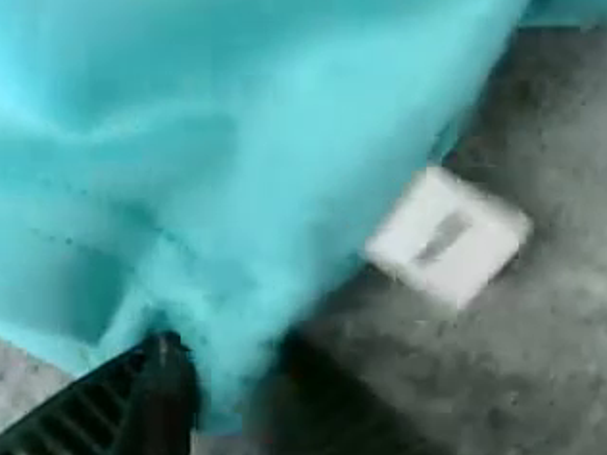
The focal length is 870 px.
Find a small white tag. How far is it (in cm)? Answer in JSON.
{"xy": [448, 237], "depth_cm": 12.1}
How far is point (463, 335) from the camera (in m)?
0.125
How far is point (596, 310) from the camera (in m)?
0.125
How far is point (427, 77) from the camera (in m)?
0.117
